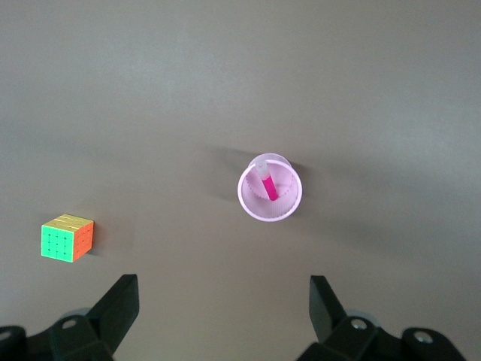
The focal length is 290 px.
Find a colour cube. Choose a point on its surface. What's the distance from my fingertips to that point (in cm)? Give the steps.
Where the fingertips would meet: at (224, 293), depth: about 16.4 cm
Colour cube: at (66, 238), depth: about 49.8 cm
Forward = object depth - fingertip depth = 49.8 - 16.4 = 33.4 cm
Right of the fingertips: about -29.3 cm
Down from the fingertips: about 3.1 cm
Total distance = sqrt(forward^2 + right^2 + down^2) = sqrt(33.4^2 + (-29.3)^2 + 3.1^2) = 44.5 cm
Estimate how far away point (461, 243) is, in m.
0.50
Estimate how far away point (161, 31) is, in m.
0.46
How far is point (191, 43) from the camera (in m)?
0.46
